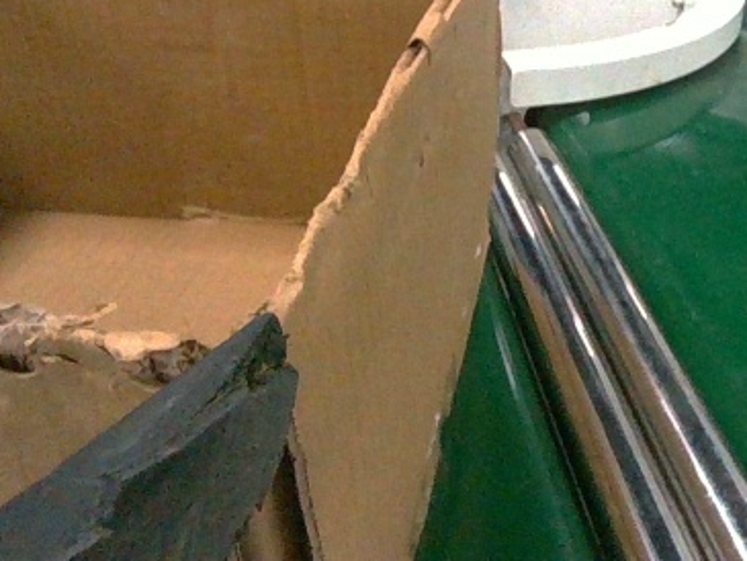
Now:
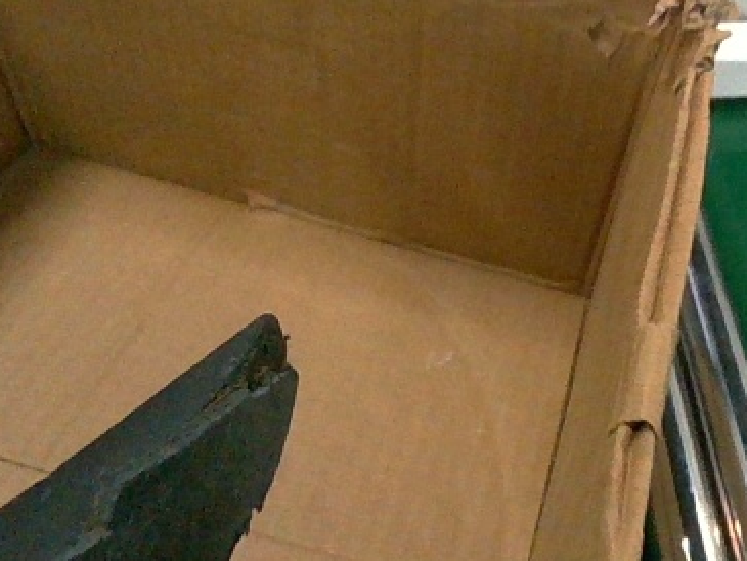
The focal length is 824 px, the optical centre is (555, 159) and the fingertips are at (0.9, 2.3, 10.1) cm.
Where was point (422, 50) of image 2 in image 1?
[300, 26]
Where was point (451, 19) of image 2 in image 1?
out of view
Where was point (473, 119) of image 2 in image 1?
[347, 79]
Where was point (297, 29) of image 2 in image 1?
[204, 34]
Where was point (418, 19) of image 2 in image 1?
[292, 0]
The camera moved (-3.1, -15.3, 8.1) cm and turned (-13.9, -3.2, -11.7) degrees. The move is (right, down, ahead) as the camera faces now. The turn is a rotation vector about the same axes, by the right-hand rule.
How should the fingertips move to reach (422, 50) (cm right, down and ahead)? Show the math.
Match in image 1: (300, 26)
Lens distortion: small
Corrected for the turn = (300, 26) rotated by (13.9, 3.2, 11.7) degrees = (387, -236)
Disparity in y = -236 - 50 = -286 px
Pixels from centre = -236 - 159 = -395 px
Depth = (focal length * move down - pixels from centre * move ahead) / disparity = (824 * (-15.3) - (-395) * 8.1) / (-286) = (-12607.2 - (-3199.5)) / (-286) = -9407.7 / (-286) = 32.9 cm
Right of the camera = (x - centre x) * depth / focal length = (422 - 555) * 32.9 / 824 = -5.3 cm
Down from the camera = (y - centre y) * depth / focal length = (50 - 159) * 32.9 / 824 = -4.4 cm
From the fingertips = (right, down, depth) - fingertips = (-5.3, -4.4, 32.9) - (0.9, 2.3, 10.1) = (-6.2, -6.7, 22.8) cm
Between the fingers? no
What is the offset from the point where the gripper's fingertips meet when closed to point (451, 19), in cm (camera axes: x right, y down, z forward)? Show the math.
Match in image 1: out of view, so can't triangulate
Estimated depth: about 31.2 cm
Right of the camera = (x - centre x) * depth / focal length = (451 - 555) * 31.2 / 824 = -3.9 cm
Down from the camera = (y - centre y) * depth / focal length = (19 - 159) * 31.2 / 824 = -5.3 cm
From the fingertips = (right, down, depth) - fingertips = (-3.9, -5.3, 31.2) - (0.9, 2.3, 10.1) = (-4.8, -7.6, 21.1) cm
Between the fingers? no
